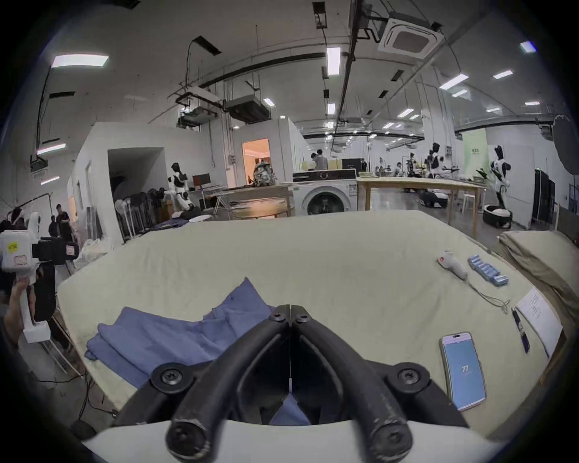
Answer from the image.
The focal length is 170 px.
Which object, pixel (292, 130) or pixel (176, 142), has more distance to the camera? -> Pixel (292, 130)
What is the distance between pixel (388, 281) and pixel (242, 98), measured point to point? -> 6.07 m
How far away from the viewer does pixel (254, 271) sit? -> 0.51 m
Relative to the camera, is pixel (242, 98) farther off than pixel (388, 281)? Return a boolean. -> True
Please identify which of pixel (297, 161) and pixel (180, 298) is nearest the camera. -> Pixel (180, 298)
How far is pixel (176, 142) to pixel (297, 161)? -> 4.81 m
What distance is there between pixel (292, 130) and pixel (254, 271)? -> 7.05 m
